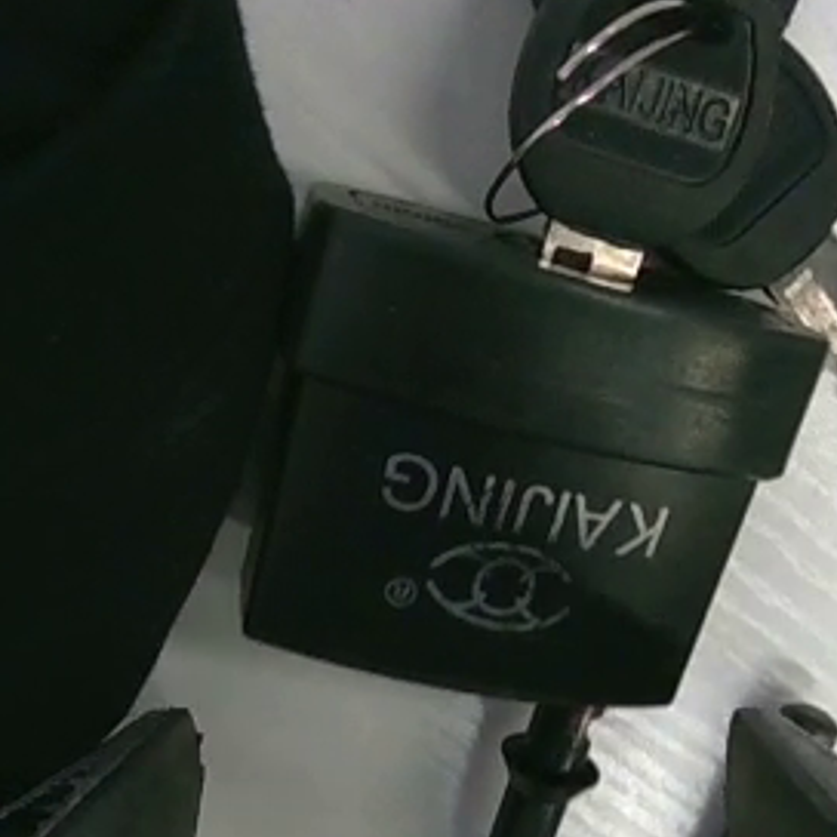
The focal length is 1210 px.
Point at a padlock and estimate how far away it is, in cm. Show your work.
Position in the image: (524, 460)
Edge pixels: (285, 411), (738, 525)
Apparent size = √((738 - 285)² + (525 - 411)²) = 467 px
Actual size ≈ 5.1 cm
Distance from the camera = focal length × actual size / apparent size = 1210 × 5.1 / 467 = 13.2 cm
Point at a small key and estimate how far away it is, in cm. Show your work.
Position in the image: (660, 146)
Edge pixels: (522, 52), (767, 134)
Apparent size = √((767 - 522)² + (134 - 52)²) = 258 px
Actual size ≈ 2.6 cm
Distance from the camera = focal length × actual size / apparent size = 1210 × 2.6 / 258 = 12.2 cm
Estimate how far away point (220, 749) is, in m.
0.158
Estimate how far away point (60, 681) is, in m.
0.124
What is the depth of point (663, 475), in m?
0.127
